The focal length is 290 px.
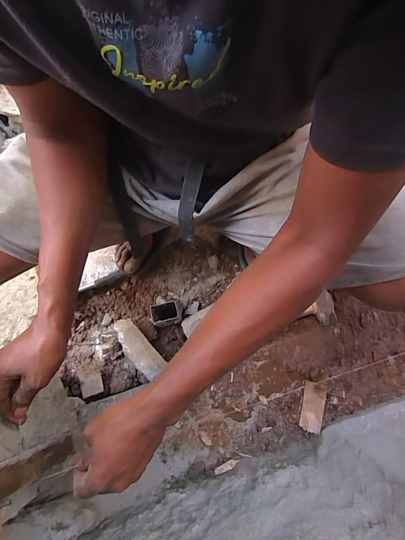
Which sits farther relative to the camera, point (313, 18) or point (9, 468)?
point (9, 468)

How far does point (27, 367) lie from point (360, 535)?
1.351 ft

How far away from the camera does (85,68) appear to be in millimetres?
222

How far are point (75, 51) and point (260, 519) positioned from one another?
0.534 metres

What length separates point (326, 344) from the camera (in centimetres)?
62.5

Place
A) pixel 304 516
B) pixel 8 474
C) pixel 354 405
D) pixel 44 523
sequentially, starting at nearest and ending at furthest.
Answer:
pixel 8 474, pixel 304 516, pixel 44 523, pixel 354 405

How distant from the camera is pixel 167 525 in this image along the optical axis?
0.430 metres

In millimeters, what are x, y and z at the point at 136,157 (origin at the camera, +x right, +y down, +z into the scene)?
(-94, -159, 412)

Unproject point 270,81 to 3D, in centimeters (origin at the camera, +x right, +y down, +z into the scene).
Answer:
(5.1, -14.3, 22.0)

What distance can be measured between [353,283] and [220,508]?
1.252 feet

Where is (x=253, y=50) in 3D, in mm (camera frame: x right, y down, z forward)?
(35, -149, 198)

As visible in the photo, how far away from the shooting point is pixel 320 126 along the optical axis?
0.708 ft

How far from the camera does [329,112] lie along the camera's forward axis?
0.206 metres

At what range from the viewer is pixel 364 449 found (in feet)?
1.383

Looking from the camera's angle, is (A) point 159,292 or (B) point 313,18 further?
(A) point 159,292

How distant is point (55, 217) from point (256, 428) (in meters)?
0.528

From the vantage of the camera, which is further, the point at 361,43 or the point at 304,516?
the point at 304,516

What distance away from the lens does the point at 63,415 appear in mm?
526

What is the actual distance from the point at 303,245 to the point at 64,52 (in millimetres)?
237

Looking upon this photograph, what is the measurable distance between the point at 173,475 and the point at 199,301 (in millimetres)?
364

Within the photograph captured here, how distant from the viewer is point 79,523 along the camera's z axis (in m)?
0.472

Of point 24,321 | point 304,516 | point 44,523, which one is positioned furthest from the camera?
point 24,321

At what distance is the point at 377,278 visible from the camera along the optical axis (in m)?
0.355
